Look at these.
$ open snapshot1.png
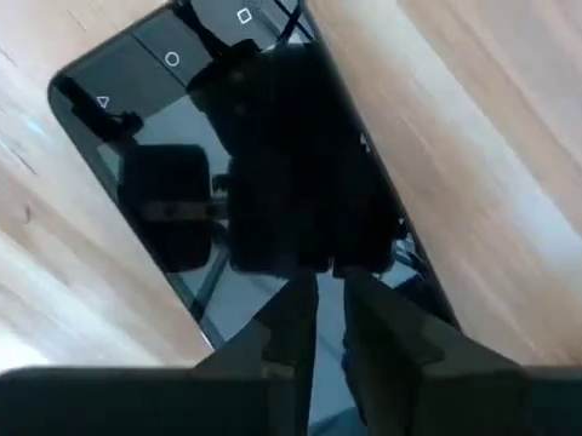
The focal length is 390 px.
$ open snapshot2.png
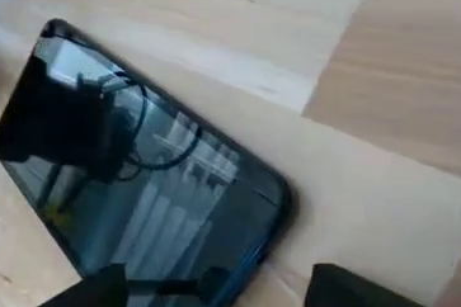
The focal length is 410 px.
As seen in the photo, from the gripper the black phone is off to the left.
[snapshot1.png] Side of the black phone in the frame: left.
